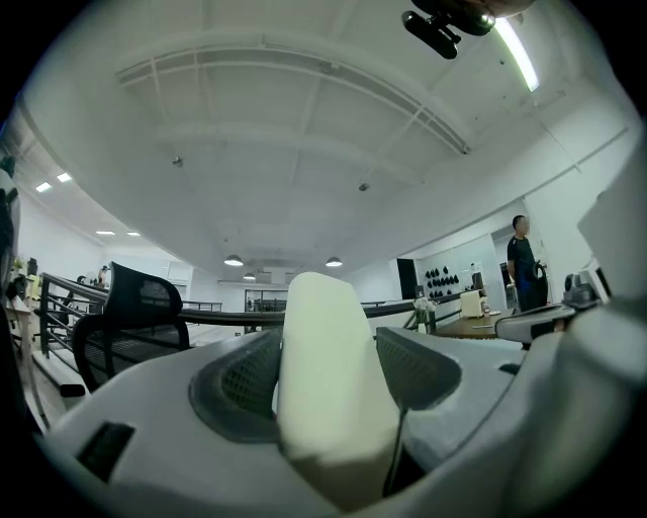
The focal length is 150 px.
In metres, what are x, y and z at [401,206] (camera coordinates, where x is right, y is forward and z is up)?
(1.838, 3.371, 1.184)

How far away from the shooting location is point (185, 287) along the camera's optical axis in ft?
12.907

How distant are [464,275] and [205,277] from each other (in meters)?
8.565

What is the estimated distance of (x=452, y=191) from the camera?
2.252 metres

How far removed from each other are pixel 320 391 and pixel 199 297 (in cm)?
624.0

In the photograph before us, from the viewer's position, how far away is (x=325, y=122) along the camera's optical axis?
1.871 metres

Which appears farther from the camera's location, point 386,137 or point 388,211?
point 388,211

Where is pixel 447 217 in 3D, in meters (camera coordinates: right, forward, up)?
(2.310, 2.402, 0.738)

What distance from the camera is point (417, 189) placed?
2.987 meters

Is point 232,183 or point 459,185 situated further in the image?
point 232,183

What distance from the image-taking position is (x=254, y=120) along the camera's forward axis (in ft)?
5.431

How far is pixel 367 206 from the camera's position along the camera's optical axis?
3.757 metres

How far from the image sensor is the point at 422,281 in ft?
15.178

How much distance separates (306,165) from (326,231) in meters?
2.259

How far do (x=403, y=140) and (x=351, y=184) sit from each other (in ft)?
4.409

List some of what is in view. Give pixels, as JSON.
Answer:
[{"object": "person", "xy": [521, 262]}, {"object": "block", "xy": [324, 335]}]

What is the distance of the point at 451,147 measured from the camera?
6.017ft

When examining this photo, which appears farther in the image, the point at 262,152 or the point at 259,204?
the point at 259,204
